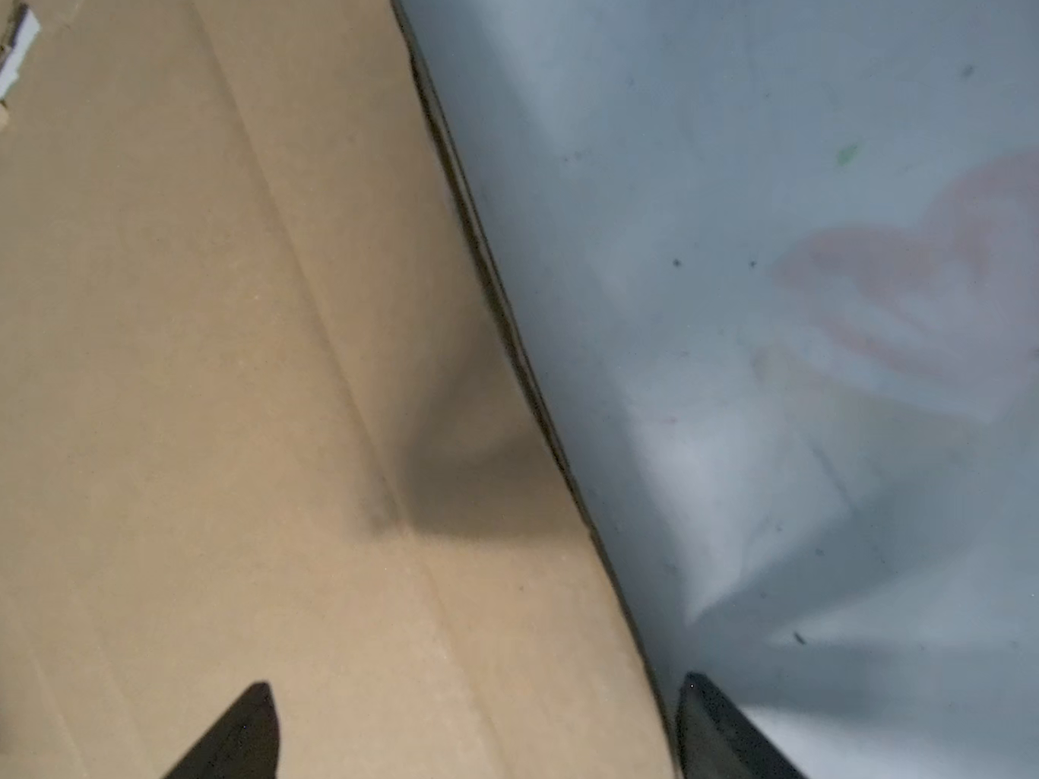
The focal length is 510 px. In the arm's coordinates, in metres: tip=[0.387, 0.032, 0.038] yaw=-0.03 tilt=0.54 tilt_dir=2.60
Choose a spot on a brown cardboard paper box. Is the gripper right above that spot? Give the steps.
Brown cardboard paper box: pixel (169, 462)
Where the gripper would land: (514, 630)
Error right in the picture ≈ -0.111 m
Error up in the picture ≈ 0.023 m
Picture right, in the arm's axes = (cos(yaw), sin(yaw)) = (cos(-0.03), sin(-0.03)) = (1.000, -0.030)
Picture up, in the arm's axes = (-sin(yaw), cos(yaw)) = (0.030, 1.000)
Move = error right × picture right + error up × picture up = -0.111 × (1.000, -0.030) + 0.023 × (0.030, 1.000) = (-0.110, 0.026) m
Target = tip + move = (0.387, 0.032) + (-0.110, 0.026) = (0.277, 0.058) m
Distance to move = √((-0.110)² + 0.026²) = 0.113 m
Lined up (within 0.02 m)? 0.113 ≥ 0.02, so no
